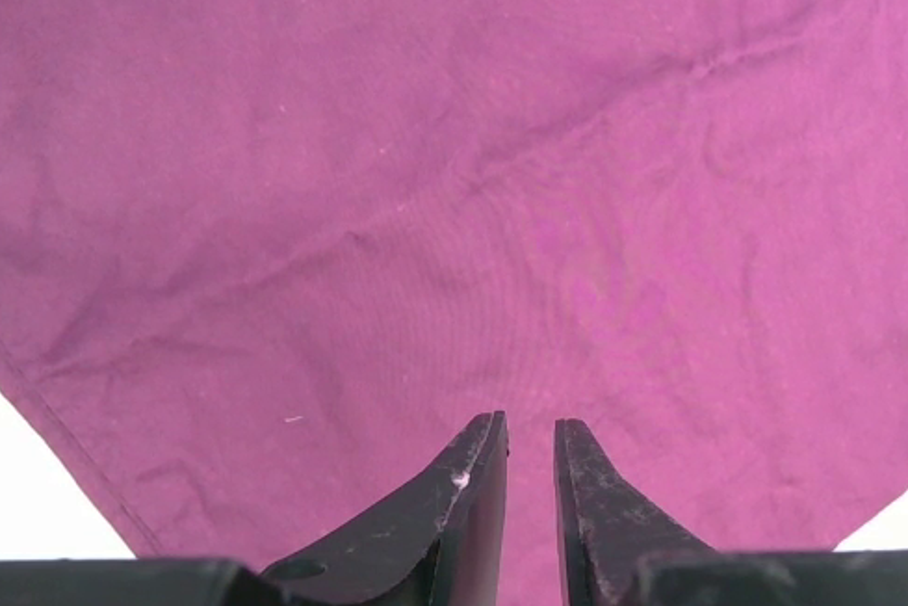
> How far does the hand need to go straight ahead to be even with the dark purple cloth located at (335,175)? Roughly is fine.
15 cm.
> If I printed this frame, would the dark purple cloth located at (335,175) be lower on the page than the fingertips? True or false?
False.
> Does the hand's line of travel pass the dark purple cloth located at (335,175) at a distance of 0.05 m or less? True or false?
false
